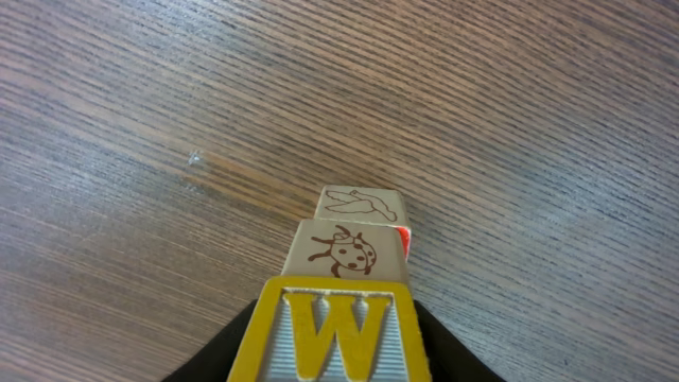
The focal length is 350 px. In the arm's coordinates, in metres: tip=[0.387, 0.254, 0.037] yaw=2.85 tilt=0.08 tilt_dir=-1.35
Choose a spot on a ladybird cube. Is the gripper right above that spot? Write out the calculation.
Ladybird cube: pixel (343, 249)
Going straight down, the gripper lands at: (341, 236)
Error right in the picture ≈ 0.002 m
Error up in the picture ≈ 0.021 m (measured parallel to the ground, though from here the point appears below the landing spot)
Picture right, in the arm's axes = (cos(yaw), sin(yaw)) = (cos(2.85), sin(2.85)) = (-0.958, 0.287)
Picture up, in the arm's axes = (-sin(yaw), cos(yaw)) = (-0.287, -0.958)
Move = error right × picture right + error up × picture up = 0.002 × (-0.958, 0.287) + 0.021 × (-0.287, -0.958) = (-0.008, -0.020) m
New position = tip + move = (0.387, 0.254) + (-0.008, -0.020) = (0.379, 0.234) m
Distance to move = √((-0.008)² + (-0.020)²) = 0.022 m
Lined up (within 0.02 m)? 0.022 ≥ 0.02, so no
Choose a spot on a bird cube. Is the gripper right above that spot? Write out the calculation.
Bird cube: pixel (357, 205)
Going straight down, the gripper lands at: (341, 236)
Error right in the picture ≈ 0.005 m
Error up in the picture ≈ 0.021 m
Picture right, in the arm's axes = (cos(yaw), sin(yaw)) = (cos(2.85), sin(2.85)) = (-0.958, 0.287)
Picture up, in the arm's axes = (-sin(yaw), cos(yaw)) = (-0.287, -0.958)
Move = error right × picture right + error up × picture up = 0.005 × (-0.958, 0.287) + 0.021 × (-0.287, -0.958) = (-0.011, -0.019) m
New position = tip + move = (0.387, 0.254) + (-0.011, -0.019) = (0.376, 0.235) m
Distance to move = √((-0.011)² + (-0.019)²) = 0.022 m
Lined up (within 0.02 m)? 0.022 ≥ 0.02, so no
